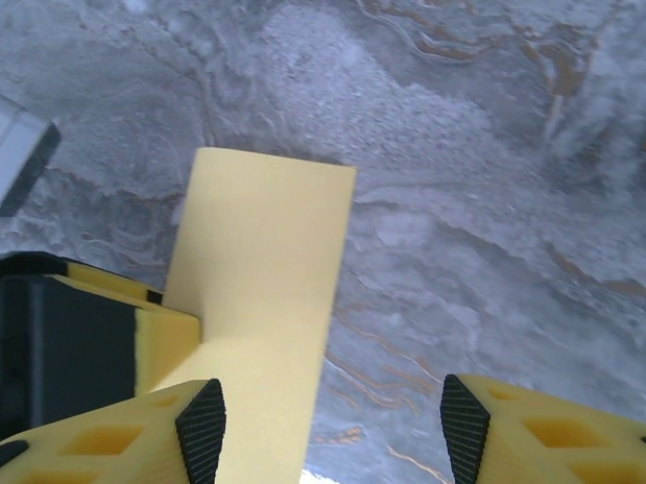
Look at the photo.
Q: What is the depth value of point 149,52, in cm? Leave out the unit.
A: 28.2
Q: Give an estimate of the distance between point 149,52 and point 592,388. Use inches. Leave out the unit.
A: 12.4
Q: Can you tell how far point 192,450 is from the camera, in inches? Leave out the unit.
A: 3.0
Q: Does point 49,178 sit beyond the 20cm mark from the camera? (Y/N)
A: Y
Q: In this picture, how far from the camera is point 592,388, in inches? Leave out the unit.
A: 5.2
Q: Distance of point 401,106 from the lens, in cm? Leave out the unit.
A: 18.3
